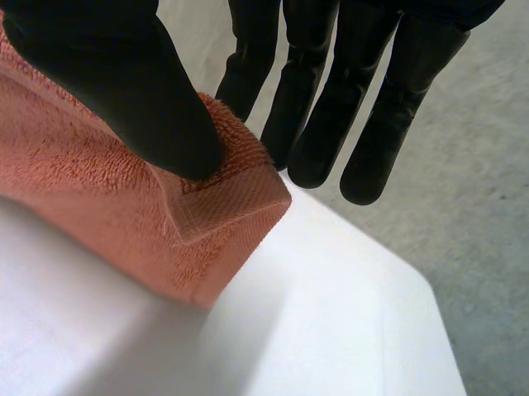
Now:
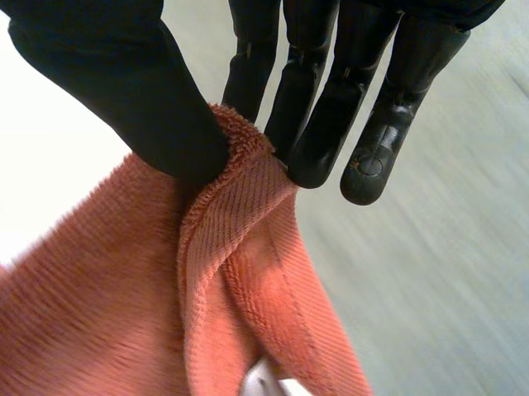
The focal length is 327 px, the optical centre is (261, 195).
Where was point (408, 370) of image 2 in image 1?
[469, 212]
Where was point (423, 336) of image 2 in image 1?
[473, 177]
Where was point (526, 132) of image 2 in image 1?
out of view
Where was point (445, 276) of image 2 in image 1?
[476, 115]
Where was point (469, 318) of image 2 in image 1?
[512, 144]
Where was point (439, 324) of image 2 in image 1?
[484, 161]
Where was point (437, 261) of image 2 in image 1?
[463, 104]
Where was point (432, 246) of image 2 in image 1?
[454, 92]
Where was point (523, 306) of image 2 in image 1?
out of view
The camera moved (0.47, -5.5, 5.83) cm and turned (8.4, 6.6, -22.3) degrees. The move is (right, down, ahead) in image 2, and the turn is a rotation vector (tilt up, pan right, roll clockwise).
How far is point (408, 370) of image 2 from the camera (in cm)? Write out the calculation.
Same point in image 1: (469, 212)
Lens distortion: small
Corrected for the turn = (469, 212) rotated by (-8.4, -6.6, 22.3) degrees = (396, 326)
Parallax in y = 326 - 370 = -44 px
Pixels from centre = 326 - 195 = 131 px
Depth = (focal length × move down - pixels from centre × move ahead) / parallax = (327 × (-5.5) - 131 × 5.83) / (-44) = (-1798.5 - 763.73) / (-44) = -2562.23 / (-44) = 58.2 cm
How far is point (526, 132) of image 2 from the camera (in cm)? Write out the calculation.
Same point in image 1: out of view, so can't triangulate
Depth ≈ 51.7 cm
